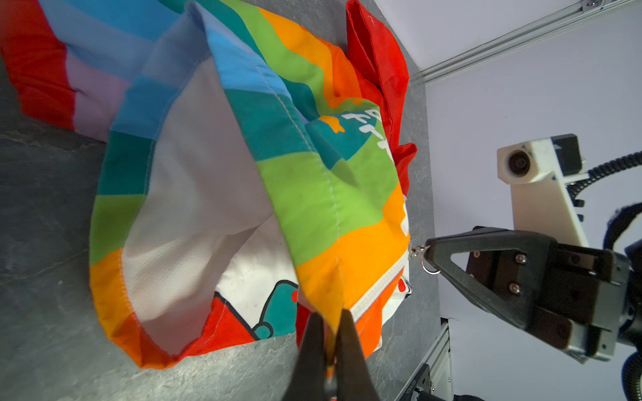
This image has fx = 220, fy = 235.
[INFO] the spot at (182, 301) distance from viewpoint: 15.2 cm.
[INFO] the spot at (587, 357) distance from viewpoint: 13.2 cm.
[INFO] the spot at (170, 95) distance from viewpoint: 15.0 cm.
